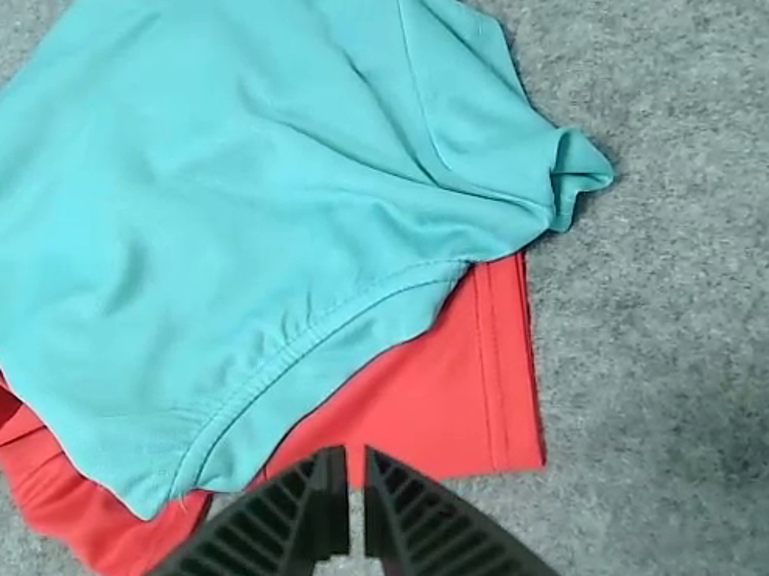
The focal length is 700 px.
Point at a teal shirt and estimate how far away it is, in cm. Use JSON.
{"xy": [232, 238], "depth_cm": 29.0}
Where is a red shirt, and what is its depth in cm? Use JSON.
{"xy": [428, 402], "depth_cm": 26.3}
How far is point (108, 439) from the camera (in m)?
0.25
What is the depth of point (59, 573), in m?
0.30
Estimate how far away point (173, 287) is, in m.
0.28
